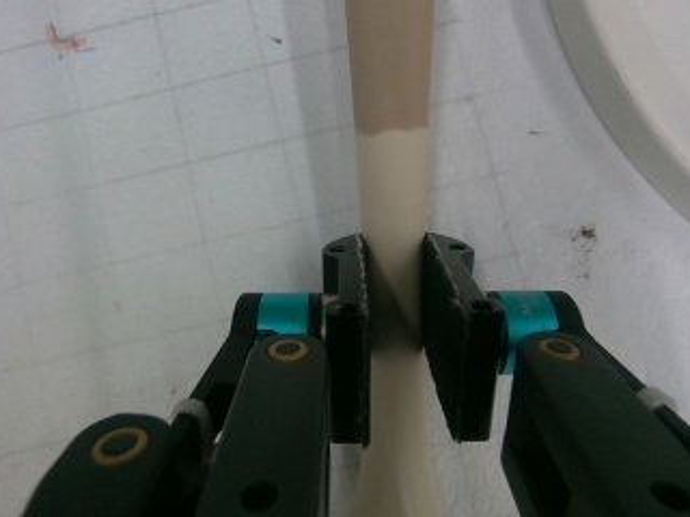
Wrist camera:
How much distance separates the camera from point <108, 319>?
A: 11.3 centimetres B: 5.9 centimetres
A
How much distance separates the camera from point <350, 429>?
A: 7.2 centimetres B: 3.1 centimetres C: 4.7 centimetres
A
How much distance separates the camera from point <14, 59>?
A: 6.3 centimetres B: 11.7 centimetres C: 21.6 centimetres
B
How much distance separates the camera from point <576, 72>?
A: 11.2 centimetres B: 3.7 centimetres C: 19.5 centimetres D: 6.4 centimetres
A
